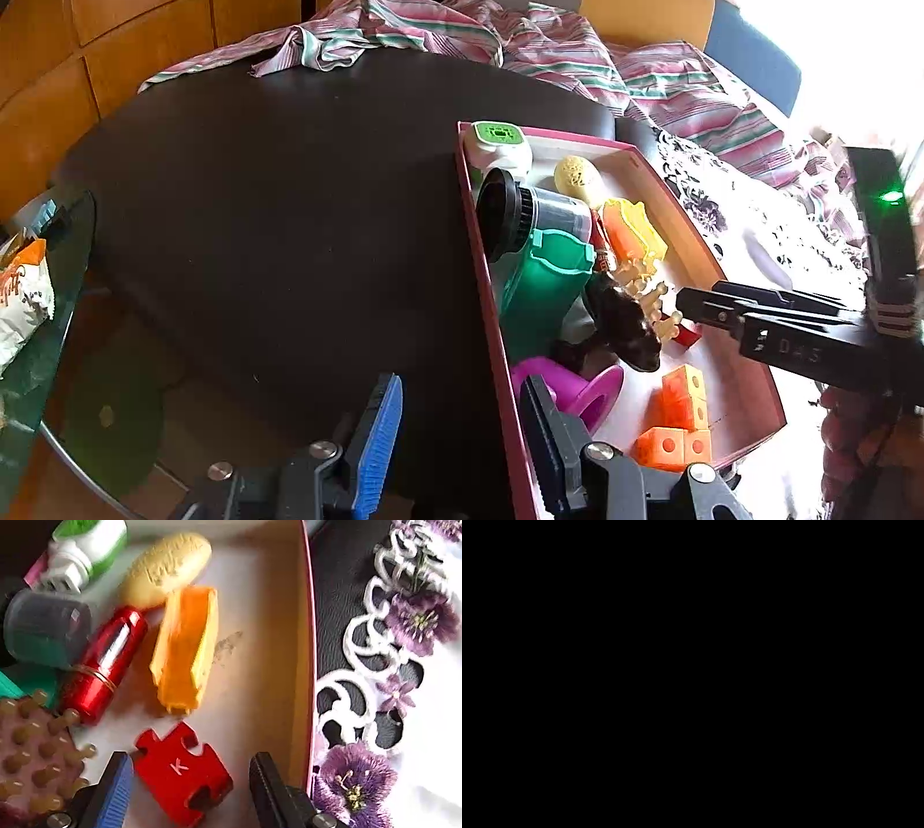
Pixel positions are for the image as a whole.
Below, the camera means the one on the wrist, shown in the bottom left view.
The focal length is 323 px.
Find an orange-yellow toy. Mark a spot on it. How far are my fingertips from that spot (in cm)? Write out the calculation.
Where the fingertips would meet: pixel (194, 762), depth ≈ 12.9 cm
Orange-yellow toy: pixel (187, 648), depth ≈ 16.5 cm
Ahead = object depth − fingertip depth = 16.5 − 12.9 = 3.6 cm
Right of the fingertips ≈ -0.3 cm
Down from the fingertips ≈ -4.9 cm
Total distance = √(ahead² + right² + down²) = √(3.6² + (-0.3)² + (-4.9)²) = 6.1 cm
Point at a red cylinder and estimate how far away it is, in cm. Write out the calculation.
Location: (108, 663)
Edges: (86, 651), (124, 675)
Span in the image = √((124 − 86)² + (675 − 651)²) = 45 px
Physical span ≈ 2.4 cm
Distance = focal length × physical span ÷ span in the image = 323 × 2.4 ÷ 45 = 17.2 cm
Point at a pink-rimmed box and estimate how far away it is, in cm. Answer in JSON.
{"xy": [305, 621], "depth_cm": 16.1}
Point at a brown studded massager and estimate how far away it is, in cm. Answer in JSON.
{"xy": [20, 769], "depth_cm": 12.0}
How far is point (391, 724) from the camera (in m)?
0.149
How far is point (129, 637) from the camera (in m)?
0.176
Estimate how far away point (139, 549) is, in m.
0.245
